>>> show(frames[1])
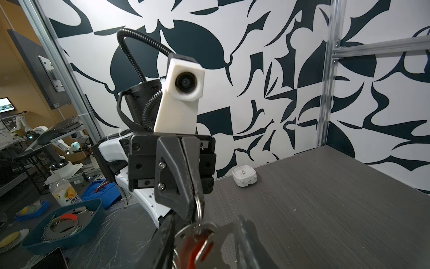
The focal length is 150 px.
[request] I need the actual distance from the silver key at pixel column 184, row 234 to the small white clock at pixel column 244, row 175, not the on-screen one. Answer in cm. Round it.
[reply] roughly 57 cm
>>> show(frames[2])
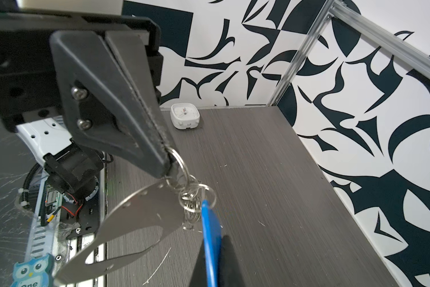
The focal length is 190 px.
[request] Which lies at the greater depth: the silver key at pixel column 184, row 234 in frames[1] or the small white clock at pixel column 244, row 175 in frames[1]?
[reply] the small white clock
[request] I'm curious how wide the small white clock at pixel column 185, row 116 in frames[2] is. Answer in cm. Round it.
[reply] roughly 10 cm
